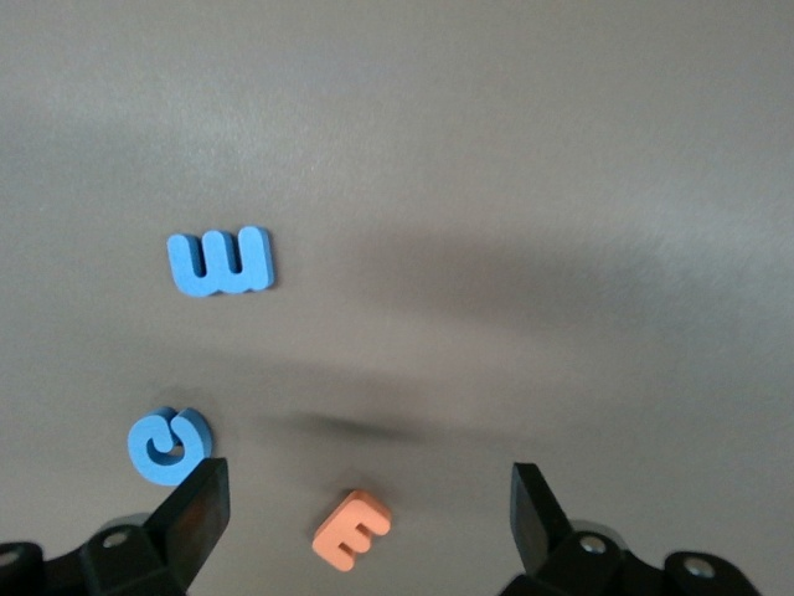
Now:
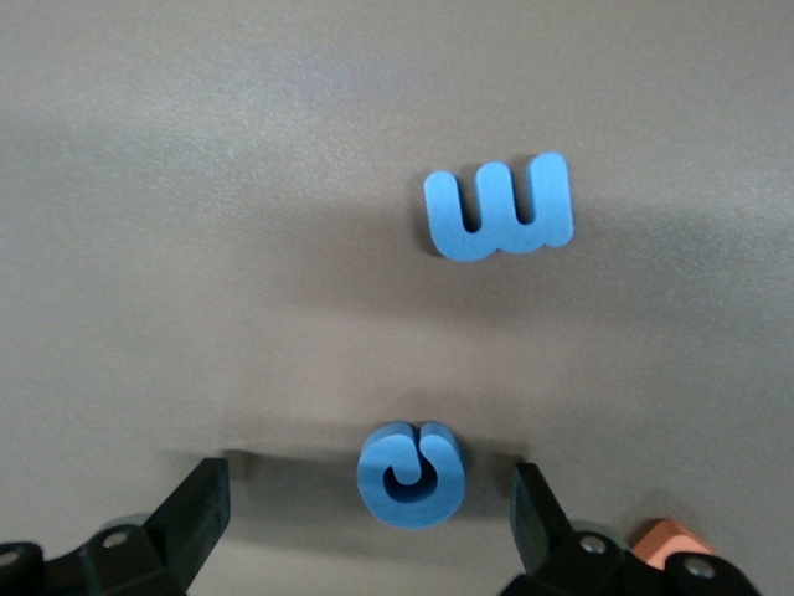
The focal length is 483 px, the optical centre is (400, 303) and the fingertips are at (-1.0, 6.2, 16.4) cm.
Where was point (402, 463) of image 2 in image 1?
[160, 436]
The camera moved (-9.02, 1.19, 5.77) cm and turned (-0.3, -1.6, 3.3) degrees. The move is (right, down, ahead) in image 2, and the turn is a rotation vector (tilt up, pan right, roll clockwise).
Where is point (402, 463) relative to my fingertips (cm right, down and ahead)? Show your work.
Match in image 1: (160, 436)
Lens distortion: small
Corrected for the turn = (160, 436) rotated by (0.3, 1.6, -3.3) degrees = (185, 445)
Parallax in x = 185 - 402 = -217 px
Pixels from centre = 185 - 400 = -215 px
Depth = (focal length · move right - pixels from centre · move ahead) / parallax = (483 · (-9.02) - (-215) · 5.77) / (-217) = (-4356.66 - (-1240.55)) / (-217) = -3116.11 / (-217) = 14.4 cm
Right of the camera = (x - centre x) · depth / focal length = (402 - 400) · 14.4 / 483 = 0.1 cm
Down from the camera = (y - centre y) · depth / focal length = (463 - 303) · 14.4 / 483 = 4.8 cm
Offset = (right, down, depth) - fingertips = (0.1, 4.8, 14.4) - (-1.0, 6.2, 16.4) = (1.1, -1.4, -2.0) cm
Between the fingers? maybe
